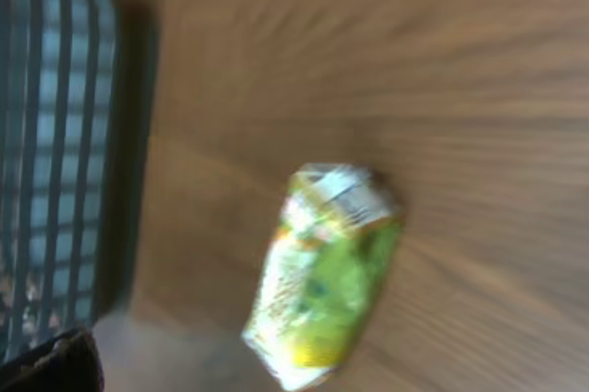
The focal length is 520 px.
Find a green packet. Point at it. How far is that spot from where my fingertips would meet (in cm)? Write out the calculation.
Where the fingertips would meet: pixel (348, 357), depth ~ 9.5 cm
Green packet: pixel (324, 270), depth ~ 29.3 cm
Ahead = object depth - fingertip depth = 29.3 - 9.5 = 19.8 cm
Right of the fingertips ~ -1.4 cm
Down from the fingertips ~ 2.4 cm
Straight-line distance = sqrt(ahead**2 + right**2 + down**2) = sqrt(19.8**2 + (-1.4)**2 + 2.4**2) = 20.0 cm
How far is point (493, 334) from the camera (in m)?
0.260
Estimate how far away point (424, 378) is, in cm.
28.9
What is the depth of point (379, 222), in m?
0.286
